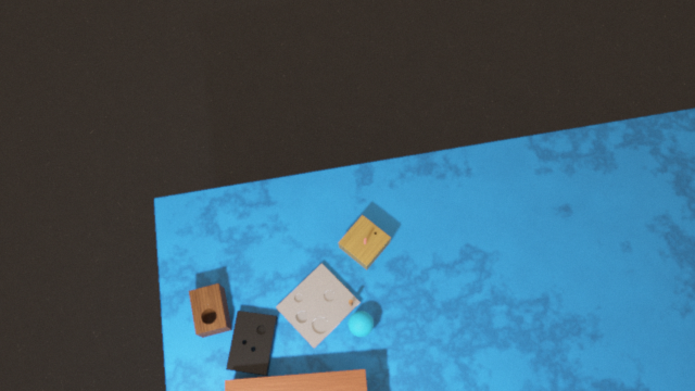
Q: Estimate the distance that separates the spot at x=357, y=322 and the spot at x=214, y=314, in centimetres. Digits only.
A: 23.2
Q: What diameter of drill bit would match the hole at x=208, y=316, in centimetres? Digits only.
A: 2.4
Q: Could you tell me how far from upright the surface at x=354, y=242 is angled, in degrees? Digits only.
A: 90
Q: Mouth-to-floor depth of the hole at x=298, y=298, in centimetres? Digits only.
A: 0.5
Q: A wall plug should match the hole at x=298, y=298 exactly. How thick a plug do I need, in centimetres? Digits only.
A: 1.4
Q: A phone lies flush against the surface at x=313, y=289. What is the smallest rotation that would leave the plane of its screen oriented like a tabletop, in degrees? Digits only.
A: 0
